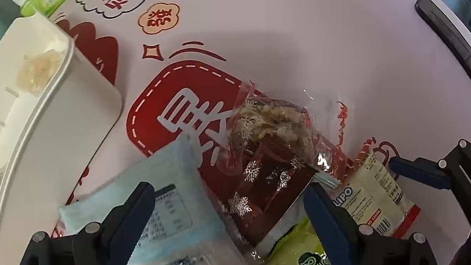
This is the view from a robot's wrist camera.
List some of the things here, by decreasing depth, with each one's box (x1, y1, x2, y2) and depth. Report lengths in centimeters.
- dark red snack packet: [221, 136, 315, 246], 12.1 cm
- beige snack packet: [330, 148, 418, 236], 12.0 cm
- clear plastic snack bag: [216, 84, 348, 246], 11.9 cm

